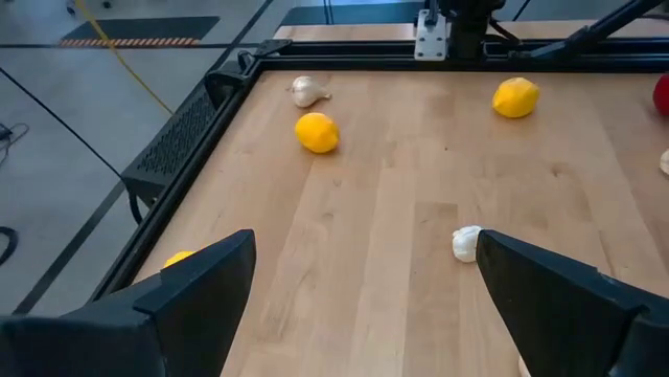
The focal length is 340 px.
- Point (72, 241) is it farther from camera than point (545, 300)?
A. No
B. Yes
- B
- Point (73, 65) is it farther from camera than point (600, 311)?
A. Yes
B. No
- A
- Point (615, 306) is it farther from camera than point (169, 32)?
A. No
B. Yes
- A
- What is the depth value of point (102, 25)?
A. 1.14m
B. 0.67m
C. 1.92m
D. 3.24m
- D
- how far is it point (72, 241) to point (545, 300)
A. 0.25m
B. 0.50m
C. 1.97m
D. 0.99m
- C
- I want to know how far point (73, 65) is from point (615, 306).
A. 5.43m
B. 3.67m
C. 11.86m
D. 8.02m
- B
